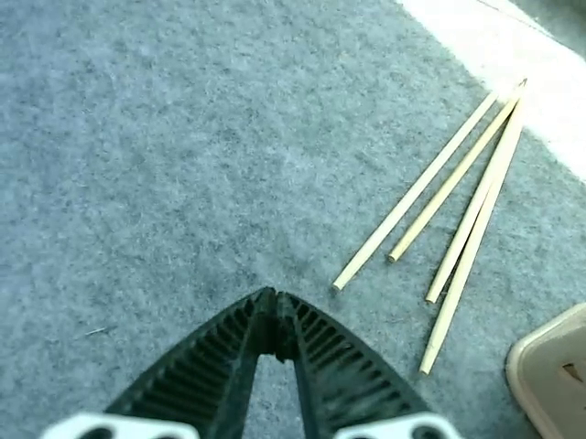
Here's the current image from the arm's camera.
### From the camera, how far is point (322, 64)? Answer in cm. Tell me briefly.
About 26.0 cm from the camera.

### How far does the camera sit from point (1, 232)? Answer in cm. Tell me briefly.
Close to 17.7 cm.

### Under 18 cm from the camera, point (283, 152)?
No

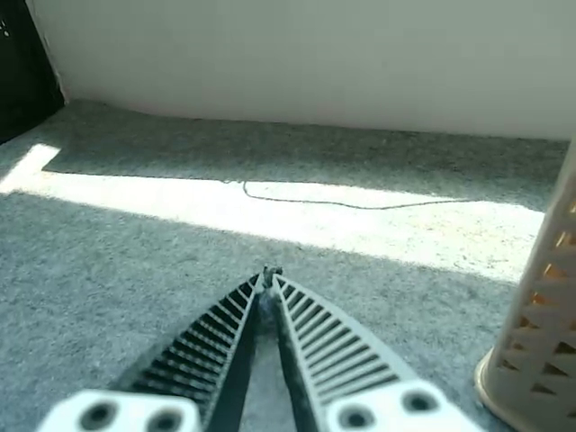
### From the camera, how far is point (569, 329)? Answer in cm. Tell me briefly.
About 15.5 cm from the camera.

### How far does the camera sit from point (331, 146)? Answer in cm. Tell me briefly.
Close to 42.8 cm.

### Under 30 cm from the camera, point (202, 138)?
No

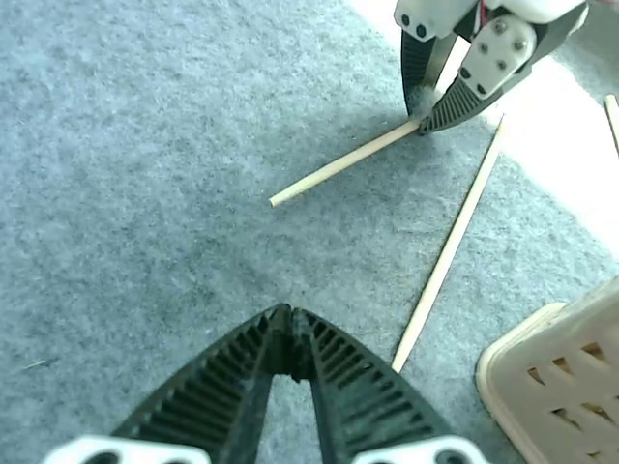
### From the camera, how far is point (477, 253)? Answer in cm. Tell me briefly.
About 21.8 cm from the camera.

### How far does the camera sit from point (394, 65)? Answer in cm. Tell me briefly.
Close to 28.1 cm.

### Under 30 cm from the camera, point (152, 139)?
Yes

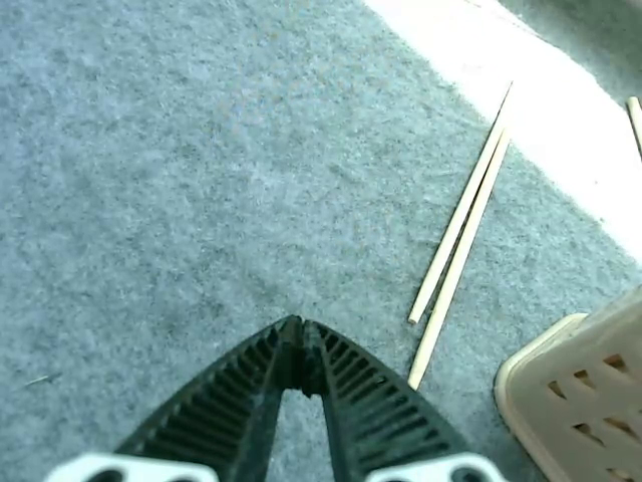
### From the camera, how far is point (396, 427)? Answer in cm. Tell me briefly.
About 8.5 cm from the camera.

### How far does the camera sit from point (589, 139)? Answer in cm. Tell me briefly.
Close to 27.8 cm.

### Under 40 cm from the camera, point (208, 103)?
Yes

